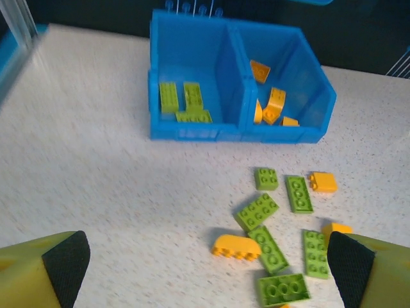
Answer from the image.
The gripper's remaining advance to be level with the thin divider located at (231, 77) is 15 in.
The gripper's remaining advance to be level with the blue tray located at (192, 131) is 12 in.
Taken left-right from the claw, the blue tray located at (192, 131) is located 1 in left.
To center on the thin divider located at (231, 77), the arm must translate right.
